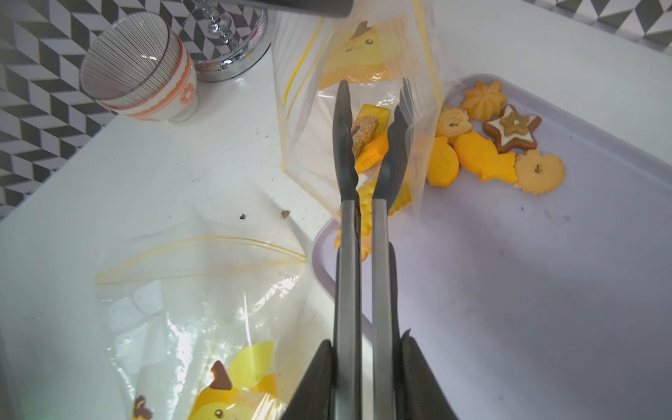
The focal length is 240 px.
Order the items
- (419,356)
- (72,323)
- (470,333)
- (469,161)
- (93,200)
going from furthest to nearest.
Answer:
(93,200), (72,323), (469,161), (470,333), (419,356)

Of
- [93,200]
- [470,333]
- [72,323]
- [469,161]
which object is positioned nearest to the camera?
[470,333]

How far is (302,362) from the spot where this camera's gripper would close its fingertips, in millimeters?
129

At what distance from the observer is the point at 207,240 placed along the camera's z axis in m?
0.253

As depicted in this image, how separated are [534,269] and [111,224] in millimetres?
449

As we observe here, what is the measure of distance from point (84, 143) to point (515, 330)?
0.580 metres

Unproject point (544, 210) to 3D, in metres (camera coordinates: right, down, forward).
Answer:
(0.174, -0.004, 0.206)

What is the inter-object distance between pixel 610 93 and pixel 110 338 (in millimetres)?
556

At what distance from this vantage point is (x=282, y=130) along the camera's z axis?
28.6 cm

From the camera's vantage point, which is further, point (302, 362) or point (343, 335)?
point (302, 362)

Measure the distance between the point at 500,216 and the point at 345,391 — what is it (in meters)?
0.203

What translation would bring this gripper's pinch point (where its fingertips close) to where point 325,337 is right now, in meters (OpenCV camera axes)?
(-0.018, 0.047, 0.107)

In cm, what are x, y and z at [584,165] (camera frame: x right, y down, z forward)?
(21.6, -4.3, 21.3)

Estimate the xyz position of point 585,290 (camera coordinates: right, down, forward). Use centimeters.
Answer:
(18.8, 5.5, 18.4)

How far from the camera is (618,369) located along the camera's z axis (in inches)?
6.57

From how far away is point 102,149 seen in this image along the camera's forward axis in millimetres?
326

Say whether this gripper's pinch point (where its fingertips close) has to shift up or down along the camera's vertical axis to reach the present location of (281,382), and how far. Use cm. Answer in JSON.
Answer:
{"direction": "down", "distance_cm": 8.0}

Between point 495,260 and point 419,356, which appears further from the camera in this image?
point 495,260

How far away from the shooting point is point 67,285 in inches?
10.57

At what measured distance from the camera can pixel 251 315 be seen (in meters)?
0.218

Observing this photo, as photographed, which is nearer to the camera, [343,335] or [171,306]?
[343,335]

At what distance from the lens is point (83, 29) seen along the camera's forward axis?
1.028 feet

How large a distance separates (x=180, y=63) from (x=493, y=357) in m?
0.401

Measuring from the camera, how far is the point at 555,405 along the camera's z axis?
0.546ft

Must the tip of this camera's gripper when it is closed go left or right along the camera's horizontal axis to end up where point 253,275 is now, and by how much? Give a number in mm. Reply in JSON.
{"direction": "left", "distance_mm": 91}

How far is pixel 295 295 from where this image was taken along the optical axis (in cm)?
21.8

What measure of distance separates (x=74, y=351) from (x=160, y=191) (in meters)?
0.172
